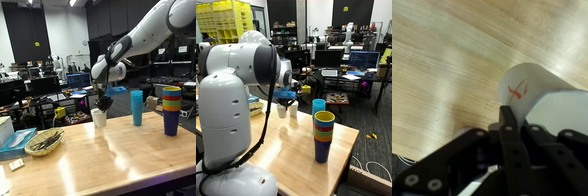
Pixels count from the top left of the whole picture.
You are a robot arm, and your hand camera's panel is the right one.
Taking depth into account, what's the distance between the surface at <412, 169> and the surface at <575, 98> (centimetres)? 14.2 cm
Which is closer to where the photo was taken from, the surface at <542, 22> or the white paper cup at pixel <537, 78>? the white paper cup at pixel <537, 78>
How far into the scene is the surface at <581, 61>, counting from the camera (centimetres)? 27.5 cm
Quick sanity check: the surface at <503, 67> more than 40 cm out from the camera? no
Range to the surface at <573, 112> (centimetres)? 18.2 cm
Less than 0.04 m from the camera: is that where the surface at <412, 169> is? no
